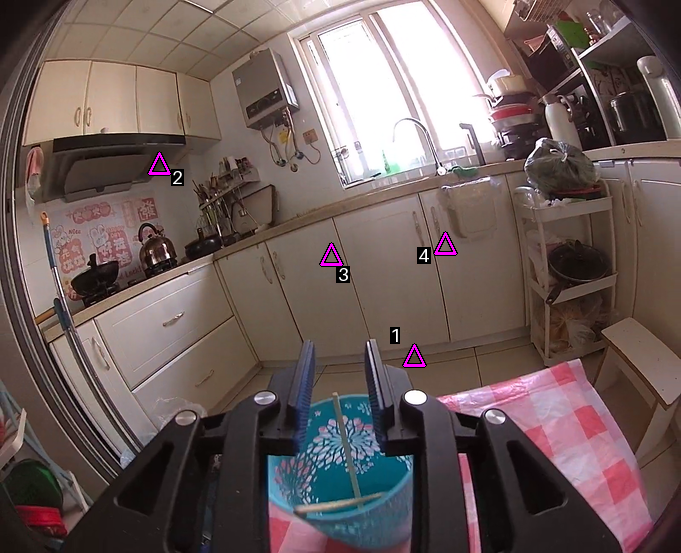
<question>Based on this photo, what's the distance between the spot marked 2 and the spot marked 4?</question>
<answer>1787 millimetres</answer>
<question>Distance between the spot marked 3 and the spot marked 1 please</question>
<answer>629 millimetres</answer>
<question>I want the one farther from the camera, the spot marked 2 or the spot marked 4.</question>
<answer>the spot marked 2</answer>
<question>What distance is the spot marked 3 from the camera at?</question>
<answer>1162 millimetres</answer>
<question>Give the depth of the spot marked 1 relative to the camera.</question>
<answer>1215 millimetres</answer>
